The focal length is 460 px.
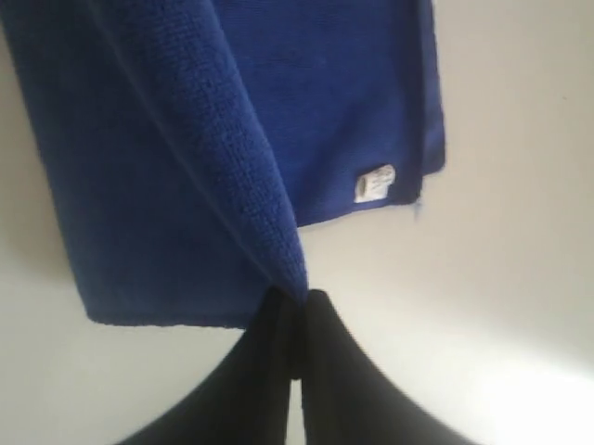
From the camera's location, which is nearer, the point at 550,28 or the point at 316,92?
the point at 316,92

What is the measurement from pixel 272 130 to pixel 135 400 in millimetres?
145

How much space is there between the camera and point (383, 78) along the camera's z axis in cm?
27.5

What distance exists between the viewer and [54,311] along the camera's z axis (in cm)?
19.2

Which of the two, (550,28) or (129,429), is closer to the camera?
(129,429)

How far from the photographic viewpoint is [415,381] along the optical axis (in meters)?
0.32

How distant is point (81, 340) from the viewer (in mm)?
199

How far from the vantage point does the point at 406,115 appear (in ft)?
0.94

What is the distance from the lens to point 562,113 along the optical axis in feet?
1.27

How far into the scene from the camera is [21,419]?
7.43 inches

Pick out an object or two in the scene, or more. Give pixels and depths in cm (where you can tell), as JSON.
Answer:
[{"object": "white tag", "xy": [373, 182], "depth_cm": 27.8}, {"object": "towel", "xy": [187, 158]}]

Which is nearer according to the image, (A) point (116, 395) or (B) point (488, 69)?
(A) point (116, 395)

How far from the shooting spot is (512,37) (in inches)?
13.41

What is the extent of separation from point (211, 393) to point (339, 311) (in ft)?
0.70

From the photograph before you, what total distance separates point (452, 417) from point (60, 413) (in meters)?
0.27

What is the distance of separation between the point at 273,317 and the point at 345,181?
17.5 cm

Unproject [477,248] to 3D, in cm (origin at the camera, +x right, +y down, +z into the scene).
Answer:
(13.6, 3.5, 34.3)

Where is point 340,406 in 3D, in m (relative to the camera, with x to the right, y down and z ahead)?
(0.007, 0.030, 0.068)
